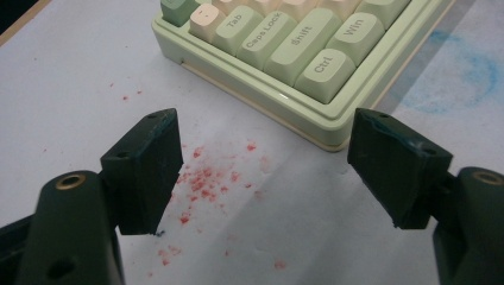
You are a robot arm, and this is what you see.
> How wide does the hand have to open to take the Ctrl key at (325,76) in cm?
2.2 cm
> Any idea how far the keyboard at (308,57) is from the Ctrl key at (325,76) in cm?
1.6 cm
